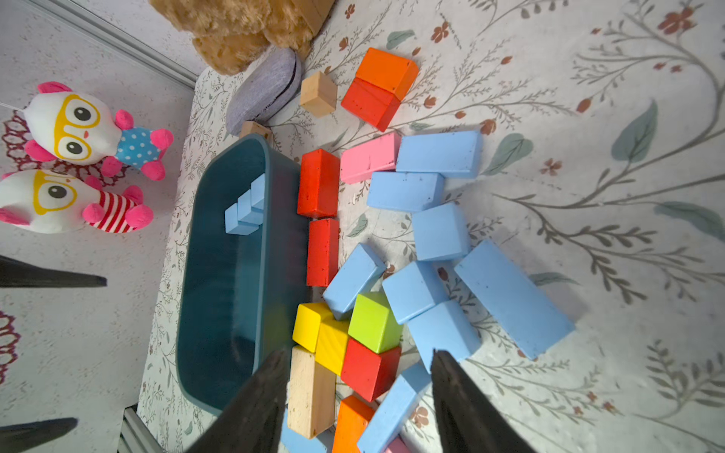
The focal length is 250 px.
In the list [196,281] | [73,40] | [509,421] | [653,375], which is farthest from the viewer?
[73,40]

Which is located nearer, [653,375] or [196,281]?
[653,375]

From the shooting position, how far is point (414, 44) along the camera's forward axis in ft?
0.785

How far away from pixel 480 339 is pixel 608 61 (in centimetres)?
17.5

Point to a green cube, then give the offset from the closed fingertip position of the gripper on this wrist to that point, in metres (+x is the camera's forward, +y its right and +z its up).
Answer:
[375, 321], offset (0.087, 0.011, -0.016)

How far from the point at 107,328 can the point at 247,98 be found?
0.562 m

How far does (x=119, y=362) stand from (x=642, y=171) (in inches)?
33.10

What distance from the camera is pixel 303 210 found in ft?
0.828

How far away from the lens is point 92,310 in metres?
0.517

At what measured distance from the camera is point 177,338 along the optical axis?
0.283 metres

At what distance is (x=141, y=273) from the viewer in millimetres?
579

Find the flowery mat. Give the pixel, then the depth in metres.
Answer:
(609, 98), 0.146 metres

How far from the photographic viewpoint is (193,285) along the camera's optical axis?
30.6cm

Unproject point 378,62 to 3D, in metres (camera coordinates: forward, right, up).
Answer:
(0.243, 0.018, 0.143)

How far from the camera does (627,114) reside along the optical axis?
5.54 inches

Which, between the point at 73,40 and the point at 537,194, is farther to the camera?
the point at 73,40

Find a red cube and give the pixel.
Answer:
(370, 368)

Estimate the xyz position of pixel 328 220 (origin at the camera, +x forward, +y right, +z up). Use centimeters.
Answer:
(24.9, -3.1, 0.1)

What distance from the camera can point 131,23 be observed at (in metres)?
0.538

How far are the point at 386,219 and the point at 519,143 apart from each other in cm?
11.2
